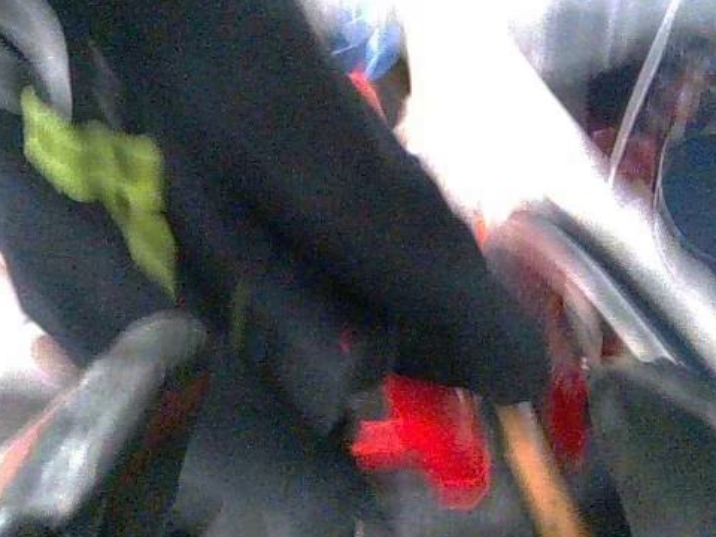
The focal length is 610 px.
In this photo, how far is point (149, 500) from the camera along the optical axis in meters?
0.074

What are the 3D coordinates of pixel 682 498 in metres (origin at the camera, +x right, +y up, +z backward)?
(0.042, -0.030, -0.080)

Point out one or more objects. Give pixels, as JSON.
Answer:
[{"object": "green tag", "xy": [106, 170]}]

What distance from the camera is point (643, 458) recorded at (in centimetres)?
8.7

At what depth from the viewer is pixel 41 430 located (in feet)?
0.212

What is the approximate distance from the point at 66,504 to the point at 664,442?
0.073 meters

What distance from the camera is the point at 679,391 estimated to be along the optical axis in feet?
0.252

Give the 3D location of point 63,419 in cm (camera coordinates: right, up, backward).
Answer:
(-3.2, -1.7, -6.5)

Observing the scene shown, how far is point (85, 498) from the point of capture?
0.189 feet

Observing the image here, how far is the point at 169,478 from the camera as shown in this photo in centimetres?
8.1

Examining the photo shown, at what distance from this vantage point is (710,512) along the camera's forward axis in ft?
0.250

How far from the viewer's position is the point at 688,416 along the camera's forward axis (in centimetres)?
7.7
